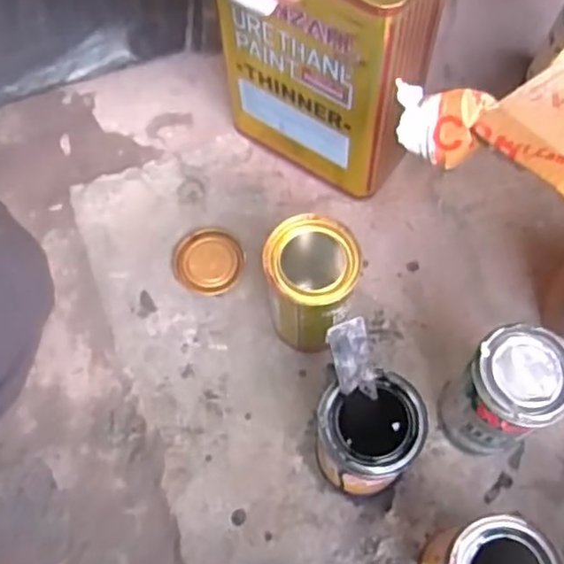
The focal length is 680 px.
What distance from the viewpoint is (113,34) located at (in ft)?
2.128

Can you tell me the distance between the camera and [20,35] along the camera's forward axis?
60.5 cm

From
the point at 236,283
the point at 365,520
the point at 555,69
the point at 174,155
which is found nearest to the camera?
the point at 555,69

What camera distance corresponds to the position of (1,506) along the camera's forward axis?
57.8 centimetres

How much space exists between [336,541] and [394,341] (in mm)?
178

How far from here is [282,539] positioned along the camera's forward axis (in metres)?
0.551

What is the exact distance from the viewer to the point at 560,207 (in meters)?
0.640

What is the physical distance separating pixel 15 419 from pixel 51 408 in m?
0.030

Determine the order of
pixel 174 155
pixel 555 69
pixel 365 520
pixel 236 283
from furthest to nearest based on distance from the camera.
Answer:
pixel 174 155, pixel 236 283, pixel 365 520, pixel 555 69

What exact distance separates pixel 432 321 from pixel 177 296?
0.234 metres

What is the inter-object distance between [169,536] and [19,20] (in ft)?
1.470

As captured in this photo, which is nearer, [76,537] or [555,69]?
[555,69]

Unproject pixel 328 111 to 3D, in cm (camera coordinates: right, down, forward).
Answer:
(3.9, -14.3, 57.4)

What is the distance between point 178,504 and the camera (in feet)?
1.852

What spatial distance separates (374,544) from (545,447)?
0.550ft

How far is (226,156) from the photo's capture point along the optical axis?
693 mm

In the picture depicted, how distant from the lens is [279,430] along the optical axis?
57.9 cm

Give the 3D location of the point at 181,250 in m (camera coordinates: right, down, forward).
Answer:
(-0.094, -0.030, 0.646)

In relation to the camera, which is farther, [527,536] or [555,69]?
[555,69]

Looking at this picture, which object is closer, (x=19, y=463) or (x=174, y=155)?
(x=19, y=463)

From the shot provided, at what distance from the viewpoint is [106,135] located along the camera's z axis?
702 millimetres

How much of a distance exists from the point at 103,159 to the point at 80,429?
0.266 meters

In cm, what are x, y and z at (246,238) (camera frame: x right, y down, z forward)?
(-3.3, -4.1, 64.6)
